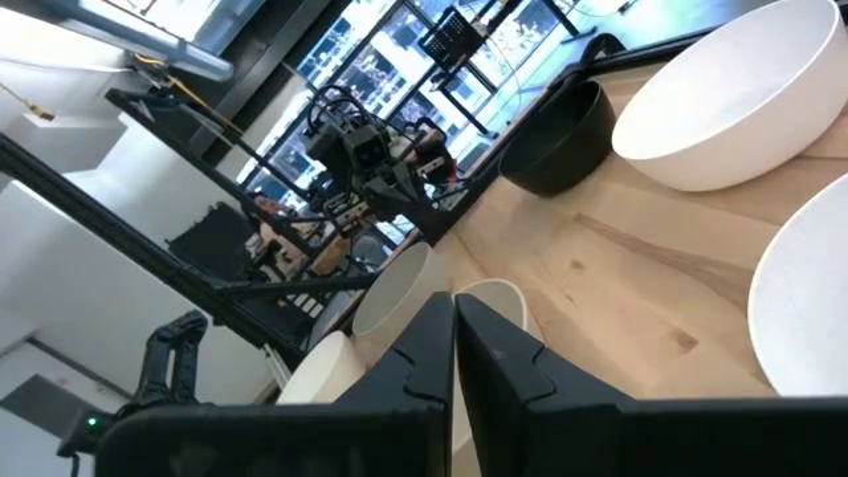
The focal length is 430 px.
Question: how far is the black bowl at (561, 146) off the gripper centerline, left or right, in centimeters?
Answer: right 14.3cm

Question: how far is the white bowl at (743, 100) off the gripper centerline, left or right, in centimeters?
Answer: right 26.8cm

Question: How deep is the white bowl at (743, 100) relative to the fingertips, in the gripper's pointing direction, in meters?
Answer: roughly 0.293m

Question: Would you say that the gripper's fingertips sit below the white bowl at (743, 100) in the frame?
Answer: yes

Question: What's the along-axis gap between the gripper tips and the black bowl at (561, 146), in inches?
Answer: roughly 15.1in

